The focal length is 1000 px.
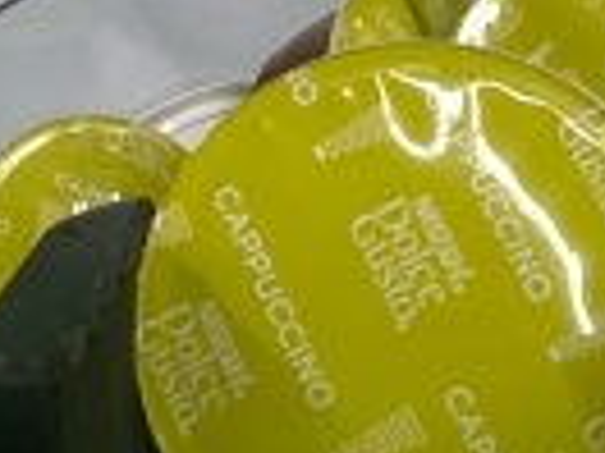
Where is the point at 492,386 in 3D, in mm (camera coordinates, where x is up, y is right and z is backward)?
(-14, 17, -86)

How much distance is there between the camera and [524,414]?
0.086 m

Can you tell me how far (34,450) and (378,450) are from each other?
30mm

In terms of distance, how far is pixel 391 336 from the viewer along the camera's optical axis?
8.7 centimetres

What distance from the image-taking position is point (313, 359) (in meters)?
0.088

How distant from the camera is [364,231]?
88mm

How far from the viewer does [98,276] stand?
3.30 inches

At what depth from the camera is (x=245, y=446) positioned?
0.088 meters

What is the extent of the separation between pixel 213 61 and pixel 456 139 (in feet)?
0.568

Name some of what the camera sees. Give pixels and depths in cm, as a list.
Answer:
- glossy yellow foil-lidded capsule [419, 331]: 8.7 cm

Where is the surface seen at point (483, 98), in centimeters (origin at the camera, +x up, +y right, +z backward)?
(1.1, 1.6, -8.8)

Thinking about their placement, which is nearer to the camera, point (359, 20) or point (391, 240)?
point (391, 240)

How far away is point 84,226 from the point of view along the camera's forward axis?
9.5 centimetres

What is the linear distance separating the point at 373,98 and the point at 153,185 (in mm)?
76

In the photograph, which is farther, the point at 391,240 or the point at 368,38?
the point at 368,38

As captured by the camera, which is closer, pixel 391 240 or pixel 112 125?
pixel 391 240

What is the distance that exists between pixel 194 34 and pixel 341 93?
17.6cm

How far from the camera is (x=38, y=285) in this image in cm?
8.3
